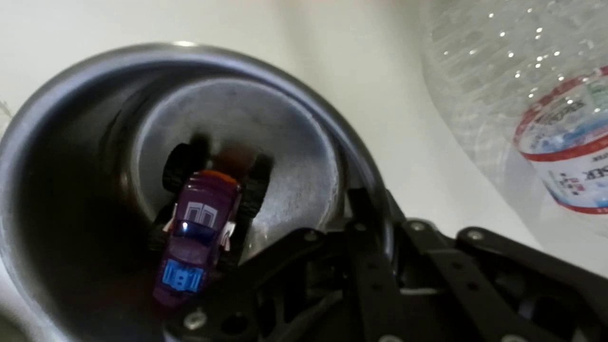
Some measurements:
Input: How far from the camera would you say the spot at pixel x=124, y=276 is? In millimeters, please. Return JSON.
Output: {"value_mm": 175}
Input: What depth does the camera see the spot at pixel x=81, y=220 at? In millimeters, please. Return JSON.
Output: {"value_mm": 163}
Input: Give the 3D distance separating the spot at pixel x=16, y=218 and the spot at pixel x=124, y=276. In millimeters, please. Return JSON.
Output: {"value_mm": 58}
Input: Tell me whether the spot at pixel x=16, y=218 is closer to the camera than the spot at pixel x=489, y=204. Return JSON.
Output: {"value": true}
